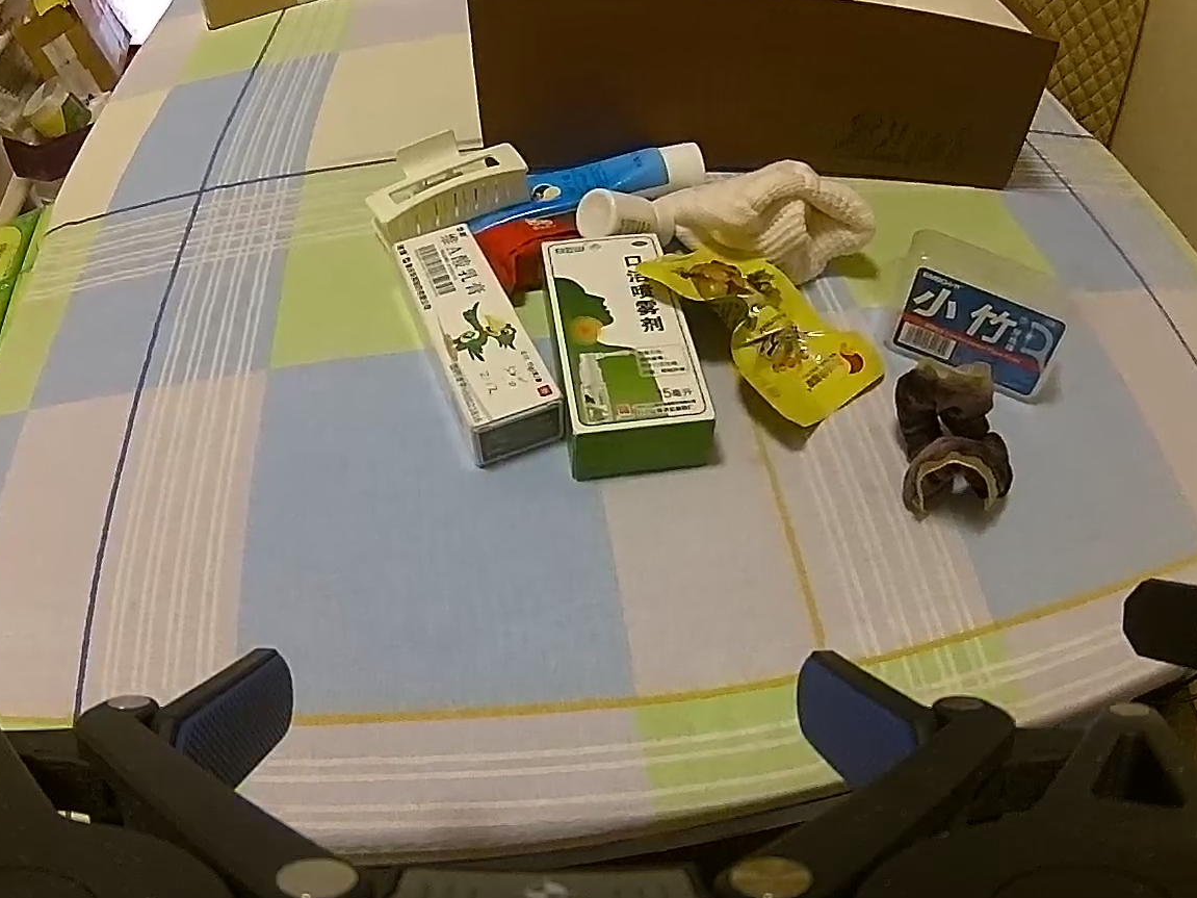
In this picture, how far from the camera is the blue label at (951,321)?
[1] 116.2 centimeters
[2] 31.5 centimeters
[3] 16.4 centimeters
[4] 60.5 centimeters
2
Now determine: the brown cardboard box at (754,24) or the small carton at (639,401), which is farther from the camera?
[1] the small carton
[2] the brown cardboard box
2
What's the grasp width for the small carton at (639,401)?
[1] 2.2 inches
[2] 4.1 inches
1
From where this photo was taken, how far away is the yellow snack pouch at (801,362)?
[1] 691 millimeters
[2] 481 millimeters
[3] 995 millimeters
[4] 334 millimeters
4
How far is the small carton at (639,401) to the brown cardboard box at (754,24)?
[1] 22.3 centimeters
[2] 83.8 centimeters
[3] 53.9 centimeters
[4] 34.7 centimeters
1
